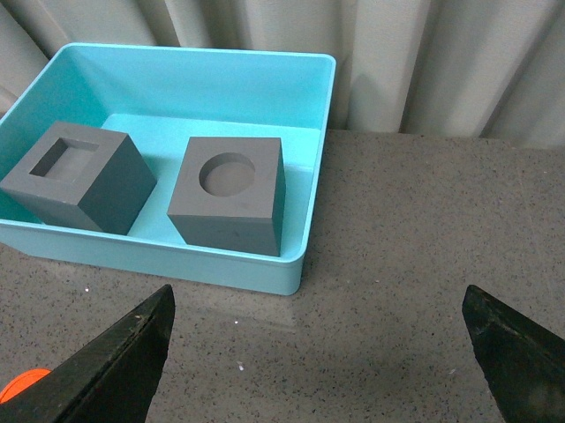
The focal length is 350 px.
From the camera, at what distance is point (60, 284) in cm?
35.4

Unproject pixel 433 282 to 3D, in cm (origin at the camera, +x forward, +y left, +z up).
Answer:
(32.9, -14.1, -6.3)

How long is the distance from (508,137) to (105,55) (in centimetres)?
51.2

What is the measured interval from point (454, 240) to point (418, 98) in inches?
7.34

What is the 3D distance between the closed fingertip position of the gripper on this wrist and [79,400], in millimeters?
60

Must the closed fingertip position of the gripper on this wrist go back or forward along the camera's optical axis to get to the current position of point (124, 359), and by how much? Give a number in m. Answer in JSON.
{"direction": "back", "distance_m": 0.027}

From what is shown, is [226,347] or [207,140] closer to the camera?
[226,347]

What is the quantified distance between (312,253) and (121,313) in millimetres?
194

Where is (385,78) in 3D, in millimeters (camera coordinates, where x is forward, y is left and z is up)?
(380, -111, 149)

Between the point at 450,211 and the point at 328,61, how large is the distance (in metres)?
0.202

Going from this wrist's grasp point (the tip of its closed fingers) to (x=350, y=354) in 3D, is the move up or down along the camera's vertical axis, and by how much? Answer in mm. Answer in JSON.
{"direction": "down", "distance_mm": 97}

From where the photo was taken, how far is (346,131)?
0.438 m

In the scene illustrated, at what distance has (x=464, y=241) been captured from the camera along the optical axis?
13.73 inches

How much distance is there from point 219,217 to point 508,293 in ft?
0.883

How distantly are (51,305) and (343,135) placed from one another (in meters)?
0.369

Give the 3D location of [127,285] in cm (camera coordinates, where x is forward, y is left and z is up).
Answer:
(34.8, 15.5, -6.9)

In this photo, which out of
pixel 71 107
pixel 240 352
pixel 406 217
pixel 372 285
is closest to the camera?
pixel 240 352

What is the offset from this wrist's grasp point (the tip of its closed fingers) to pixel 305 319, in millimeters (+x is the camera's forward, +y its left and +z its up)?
(219, -12, -72)

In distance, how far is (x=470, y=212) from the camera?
1.202 feet

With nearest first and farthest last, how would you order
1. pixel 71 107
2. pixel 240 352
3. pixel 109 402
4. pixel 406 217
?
pixel 109 402, pixel 240 352, pixel 406 217, pixel 71 107

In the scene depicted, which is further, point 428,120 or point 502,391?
point 428,120

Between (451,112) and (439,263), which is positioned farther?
(451,112)

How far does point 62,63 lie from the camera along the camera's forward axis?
0.398 metres

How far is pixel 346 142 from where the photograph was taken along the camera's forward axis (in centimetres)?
42.9

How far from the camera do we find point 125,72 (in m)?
0.420

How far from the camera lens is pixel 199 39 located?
0.384m

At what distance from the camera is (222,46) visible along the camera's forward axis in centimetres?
41.2
